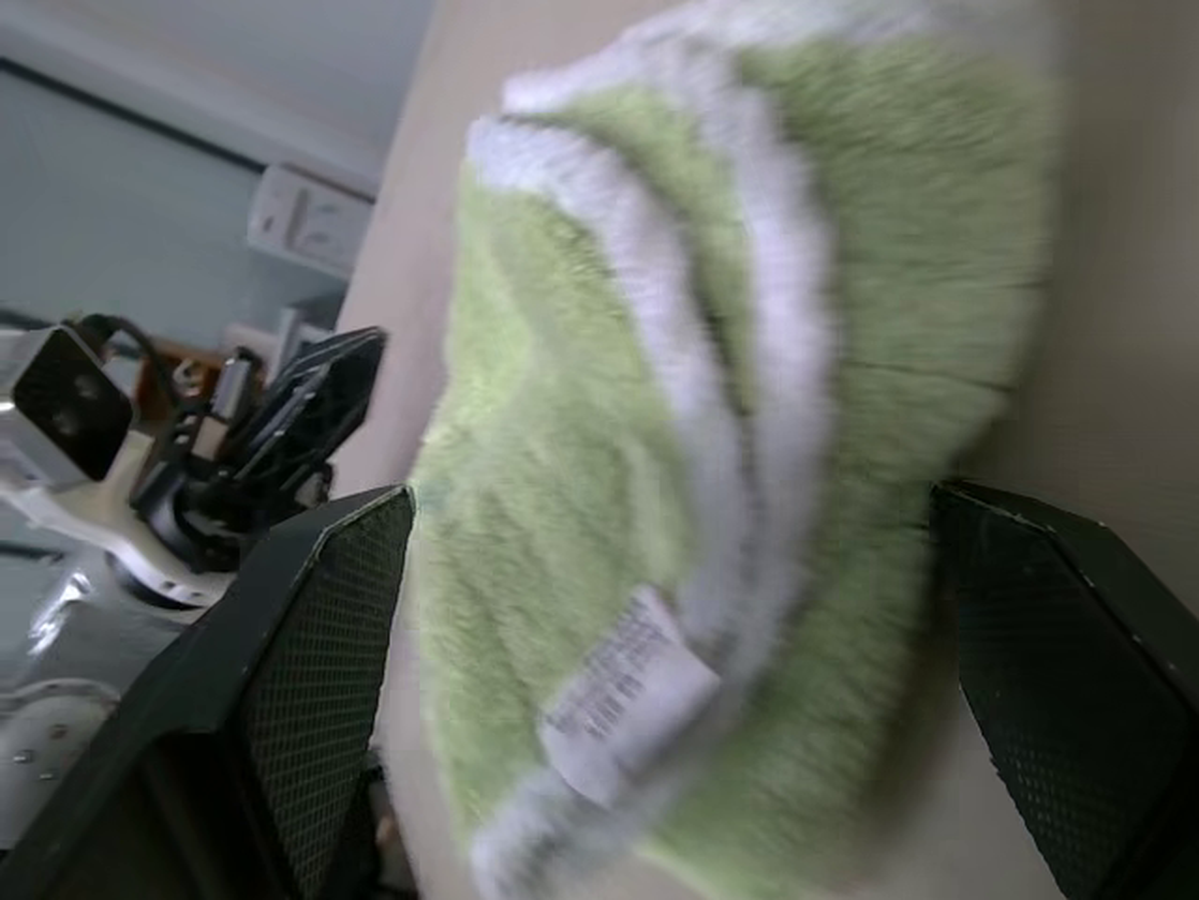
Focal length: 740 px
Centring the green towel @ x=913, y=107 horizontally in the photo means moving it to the left.
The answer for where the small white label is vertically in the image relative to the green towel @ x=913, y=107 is down.
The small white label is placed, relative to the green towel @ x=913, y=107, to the left in this shot.
